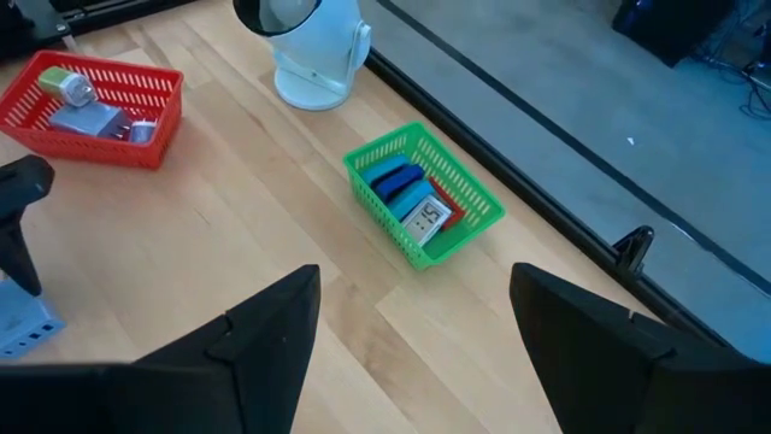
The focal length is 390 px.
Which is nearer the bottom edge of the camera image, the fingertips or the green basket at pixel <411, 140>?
the fingertips
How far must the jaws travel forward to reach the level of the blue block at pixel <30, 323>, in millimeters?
171
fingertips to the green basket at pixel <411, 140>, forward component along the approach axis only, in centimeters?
37.8
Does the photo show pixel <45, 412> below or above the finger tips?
below
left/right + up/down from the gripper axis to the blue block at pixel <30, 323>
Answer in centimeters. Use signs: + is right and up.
[-30.2, -14.1]
